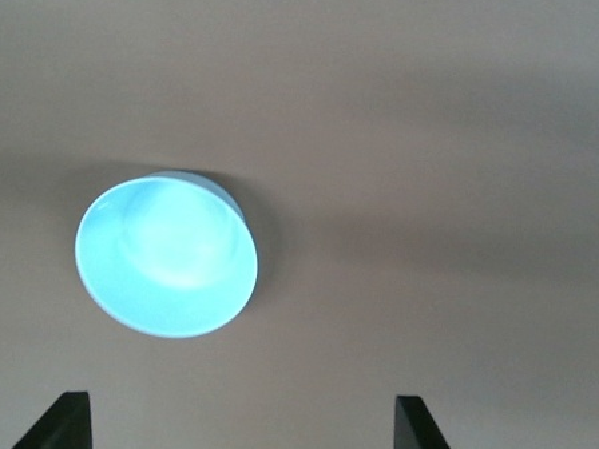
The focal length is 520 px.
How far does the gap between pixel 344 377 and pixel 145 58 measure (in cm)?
29.1

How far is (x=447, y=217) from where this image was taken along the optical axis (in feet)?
1.208

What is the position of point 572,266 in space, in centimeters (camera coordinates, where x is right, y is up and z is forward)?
(20.0, -3.1, 38.3)

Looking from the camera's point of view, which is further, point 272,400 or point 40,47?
point 272,400

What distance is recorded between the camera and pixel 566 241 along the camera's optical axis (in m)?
0.374

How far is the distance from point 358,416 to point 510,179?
237 mm

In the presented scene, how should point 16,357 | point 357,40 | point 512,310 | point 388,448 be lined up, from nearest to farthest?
point 357,40
point 512,310
point 16,357
point 388,448

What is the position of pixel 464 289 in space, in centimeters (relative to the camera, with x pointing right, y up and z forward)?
(12.4, -4.9, 39.3)

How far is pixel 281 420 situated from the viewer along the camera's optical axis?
1.493ft

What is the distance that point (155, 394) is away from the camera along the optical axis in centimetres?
44.5

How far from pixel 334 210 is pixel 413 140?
7.2 centimetres

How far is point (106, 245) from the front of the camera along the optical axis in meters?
0.359

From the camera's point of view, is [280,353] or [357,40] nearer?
[357,40]

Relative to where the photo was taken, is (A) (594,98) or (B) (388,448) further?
(B) (388,448)

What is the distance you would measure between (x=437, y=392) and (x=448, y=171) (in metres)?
0.196

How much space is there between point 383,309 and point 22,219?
280mm

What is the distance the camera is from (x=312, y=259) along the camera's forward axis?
385 mm

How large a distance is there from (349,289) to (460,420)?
0.543 ft

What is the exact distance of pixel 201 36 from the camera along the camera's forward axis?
12.48 inches

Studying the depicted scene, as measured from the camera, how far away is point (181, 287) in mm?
390

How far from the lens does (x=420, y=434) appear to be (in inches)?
4.93

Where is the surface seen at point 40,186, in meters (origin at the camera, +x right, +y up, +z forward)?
(-0.185, 0.027, 0.362)

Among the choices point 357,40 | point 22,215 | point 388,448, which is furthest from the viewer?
point 388,448
